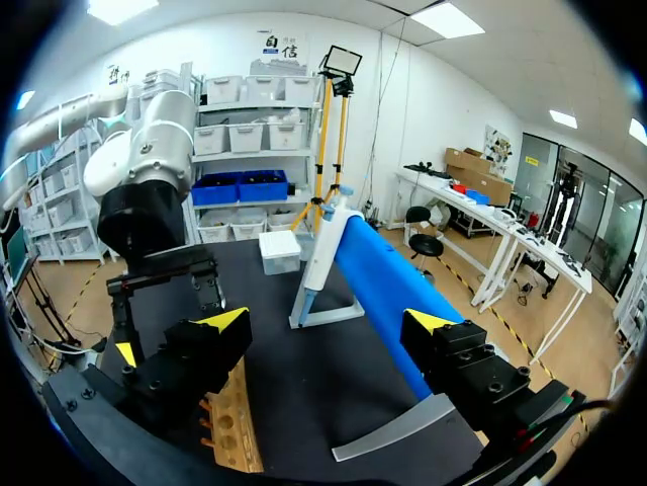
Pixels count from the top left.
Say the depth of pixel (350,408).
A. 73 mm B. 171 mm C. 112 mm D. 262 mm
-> D. 262 mm
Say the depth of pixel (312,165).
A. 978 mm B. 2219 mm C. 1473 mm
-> B. 2219 mm
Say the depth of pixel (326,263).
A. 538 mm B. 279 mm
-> B. 279 mm
